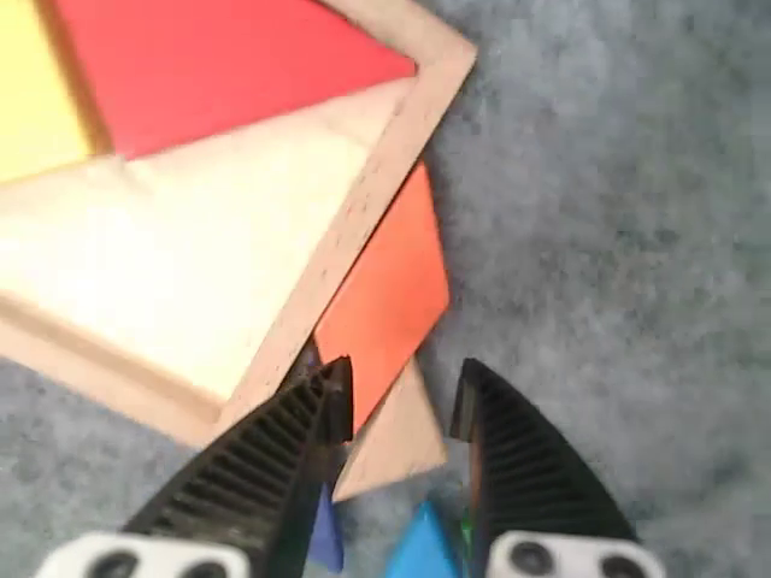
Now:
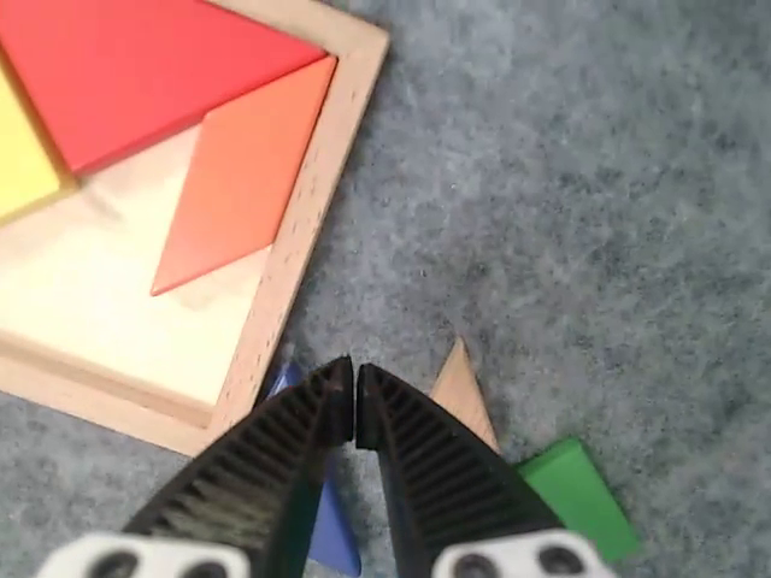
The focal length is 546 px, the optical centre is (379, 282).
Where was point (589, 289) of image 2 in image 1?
[618, 343]
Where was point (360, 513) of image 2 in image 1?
[351, 513]
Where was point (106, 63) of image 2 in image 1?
[158, 29]
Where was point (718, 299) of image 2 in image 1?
[739, 372]
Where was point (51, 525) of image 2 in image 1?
[42, 482]
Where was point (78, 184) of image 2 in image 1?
[107, 152]
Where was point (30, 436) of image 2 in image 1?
[25, 396]
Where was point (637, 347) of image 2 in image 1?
[651, 404]
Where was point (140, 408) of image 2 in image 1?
[147, 393]
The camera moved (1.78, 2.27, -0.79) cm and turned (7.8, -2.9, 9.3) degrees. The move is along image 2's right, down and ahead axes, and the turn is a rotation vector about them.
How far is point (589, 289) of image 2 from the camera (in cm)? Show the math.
Match in image 1: (618, 343)
Lens distortion: small
With the camera's turn undone = (618, 343) rotated by (-7.8, 2.9, -9.3) degrees = (670, 378)
Shift in y = 378 − 289 = 89 px
Pixels from centre = 378 − 282 = 96 px
Depth = (focal length × move down − pixels from centre × move ahead) / shift = (546 × 2.27 − 96 × (-0.79)) / 89 = (1239.42 − (-75.84)) / 89 = 1315.26 / 89 = 14.8 cm
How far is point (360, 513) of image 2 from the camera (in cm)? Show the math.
Match in image 1: (351, 513)
Lens distortion: small
With the camera's turn undone = (351, 513) rotated by (-7.8, 2.9, -9.3) degrees = (424, 606)
Shift in y = 606 − 513 = 93 px
Pixels from centre = 606 − 282 = 324 px
Depth = (focal length × move down − pixels from centre × move ahead) / shift = (546 × 2.27 − 324 × (-0.79)) / 93 = (1239.42 − (-255.96)) / 93 = 1495.38 / 93 = 16.1 cm
